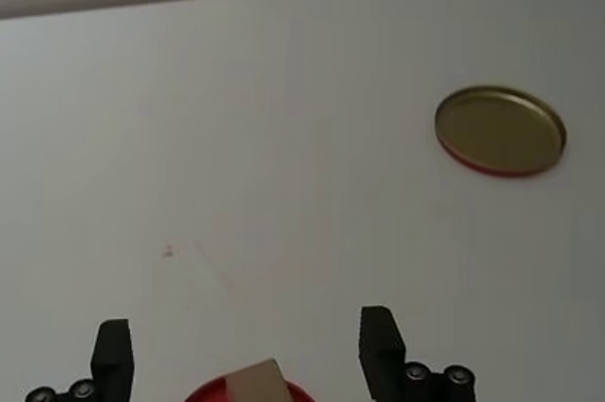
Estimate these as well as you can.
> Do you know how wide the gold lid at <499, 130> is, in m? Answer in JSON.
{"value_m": 0.067}
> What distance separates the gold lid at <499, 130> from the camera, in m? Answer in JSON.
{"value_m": 0.309}
